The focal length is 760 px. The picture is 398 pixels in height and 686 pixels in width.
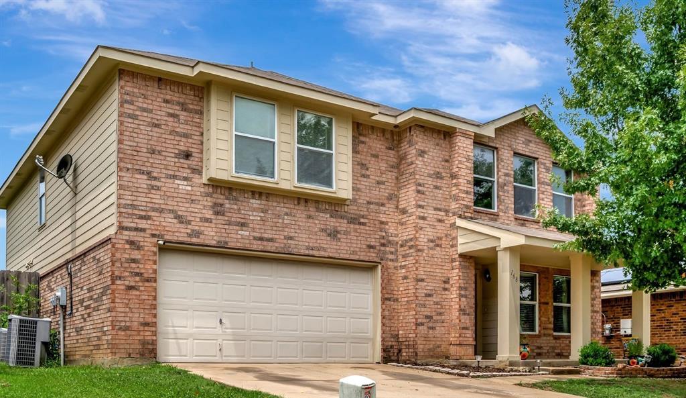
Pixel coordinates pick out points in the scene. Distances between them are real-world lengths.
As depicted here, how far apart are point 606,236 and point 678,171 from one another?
2.11m

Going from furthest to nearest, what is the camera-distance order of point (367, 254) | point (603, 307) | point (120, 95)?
point (603, 307)
point (367, 254)
point (120, 95)

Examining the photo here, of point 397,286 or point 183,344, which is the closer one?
point 183,344

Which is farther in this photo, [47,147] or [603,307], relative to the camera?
[603,307]

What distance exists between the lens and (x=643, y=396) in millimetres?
12477

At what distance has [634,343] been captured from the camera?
1750 centimetres

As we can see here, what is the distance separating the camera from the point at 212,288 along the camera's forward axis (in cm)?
1468

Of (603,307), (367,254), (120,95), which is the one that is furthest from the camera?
(603,307)

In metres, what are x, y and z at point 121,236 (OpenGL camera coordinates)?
(-3.99, -0.68, -13.65)

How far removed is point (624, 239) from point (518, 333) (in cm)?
362

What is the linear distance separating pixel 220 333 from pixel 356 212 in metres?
4.03

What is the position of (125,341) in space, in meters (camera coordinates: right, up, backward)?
(-3.85, -2.51, -13.41)

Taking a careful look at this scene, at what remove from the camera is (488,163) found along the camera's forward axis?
18.7 meters

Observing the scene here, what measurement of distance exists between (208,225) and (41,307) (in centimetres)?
583

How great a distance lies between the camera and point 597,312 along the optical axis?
66.9ft

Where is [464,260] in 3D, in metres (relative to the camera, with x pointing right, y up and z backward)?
(2.77, -1.41, -17.28)

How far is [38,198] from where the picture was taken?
1991cm

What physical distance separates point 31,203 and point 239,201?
8.80 meters

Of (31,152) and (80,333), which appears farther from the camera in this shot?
(31,152)

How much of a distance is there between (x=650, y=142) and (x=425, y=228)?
19.6 feet

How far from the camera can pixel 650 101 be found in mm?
13664

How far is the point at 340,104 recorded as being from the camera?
16.1m

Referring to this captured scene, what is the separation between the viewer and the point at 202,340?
14.4 meters
